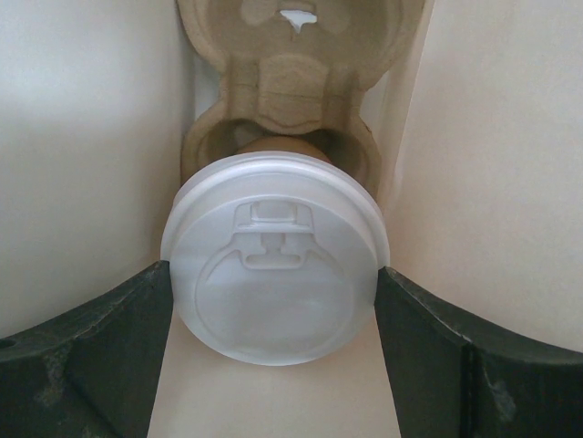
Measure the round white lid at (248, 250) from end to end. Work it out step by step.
Physical size: about 7.6 cm
Endpoints: (167, 225), (376, 289)
Size in the image = sqrt((376 - 167)^2 + (289 - 225)^2) = 219 px
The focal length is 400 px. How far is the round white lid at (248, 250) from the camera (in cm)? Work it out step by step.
Distance from the camera = focal length * physical size / size in the image = 400 * 7.6 / 219 = 13.9 cm
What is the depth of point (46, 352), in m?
0.066
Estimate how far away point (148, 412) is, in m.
0.118
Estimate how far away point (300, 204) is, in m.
0.126
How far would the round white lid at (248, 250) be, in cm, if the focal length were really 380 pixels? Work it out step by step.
Distance from the camera = focal length * physical size / size in the image = 380 * 7.6 / 219 = 13.2 cm
